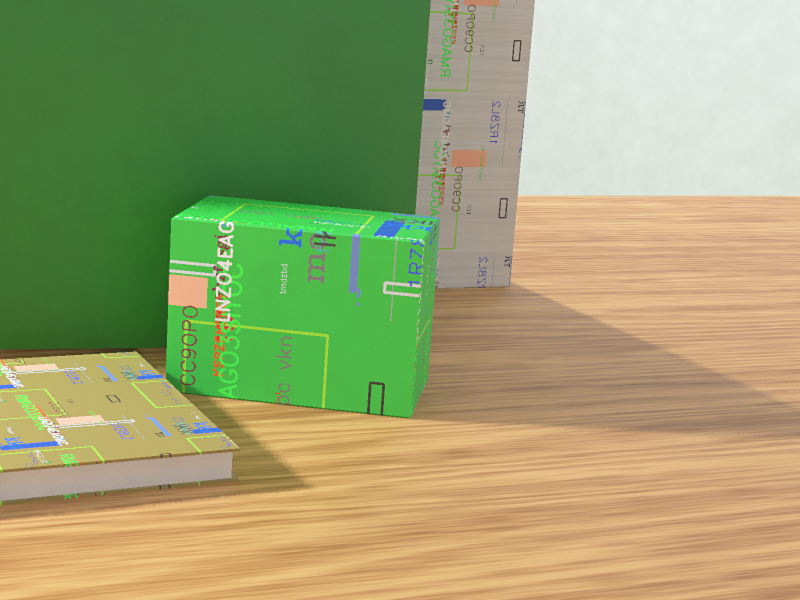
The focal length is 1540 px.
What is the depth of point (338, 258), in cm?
57.4
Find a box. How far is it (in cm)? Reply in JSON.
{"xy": [301, 305], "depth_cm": 58.0}
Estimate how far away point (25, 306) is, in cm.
62.9
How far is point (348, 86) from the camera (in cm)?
64.4
